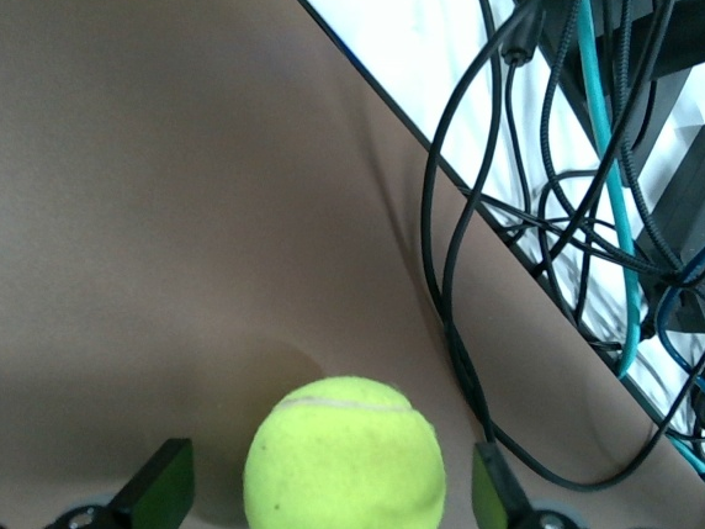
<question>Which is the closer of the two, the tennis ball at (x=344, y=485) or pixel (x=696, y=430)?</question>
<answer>the tennis ball at (x=344, y=485)</answer>
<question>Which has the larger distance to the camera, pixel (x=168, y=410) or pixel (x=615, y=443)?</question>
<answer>pixel (x=615, y=443)</answer>
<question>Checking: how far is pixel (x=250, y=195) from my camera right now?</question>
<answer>17.7 centimetres</answer>
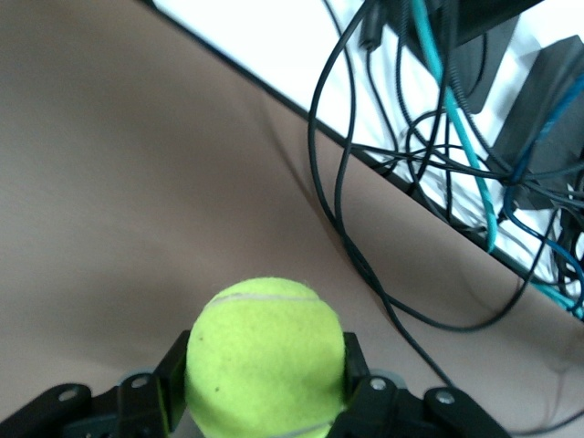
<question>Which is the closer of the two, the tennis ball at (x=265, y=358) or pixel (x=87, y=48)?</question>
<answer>the tennis ball at (x=265, y=358)</answer>
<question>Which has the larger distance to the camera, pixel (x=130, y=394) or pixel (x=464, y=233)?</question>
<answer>pixel (x=464, y=233)</answer>
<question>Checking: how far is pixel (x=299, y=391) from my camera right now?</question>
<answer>12.4 centimetres</answer>
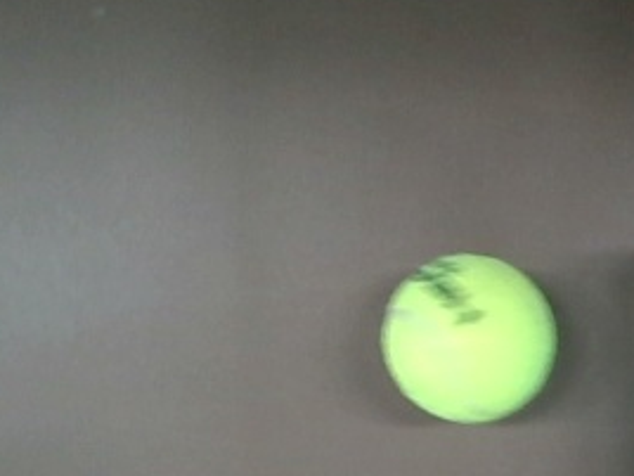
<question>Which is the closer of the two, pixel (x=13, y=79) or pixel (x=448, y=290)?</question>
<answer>pixel (x=448, y=290)</answer>
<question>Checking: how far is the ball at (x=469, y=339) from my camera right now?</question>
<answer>33.8 centimetres</answer>
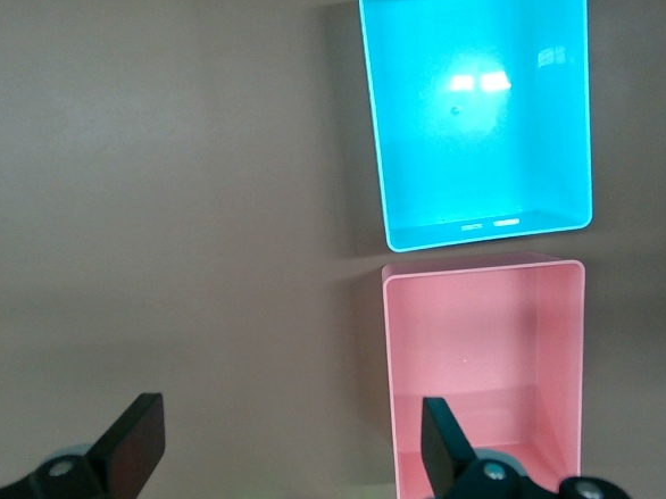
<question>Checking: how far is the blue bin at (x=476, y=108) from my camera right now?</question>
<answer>58.9 centimetres</answer>
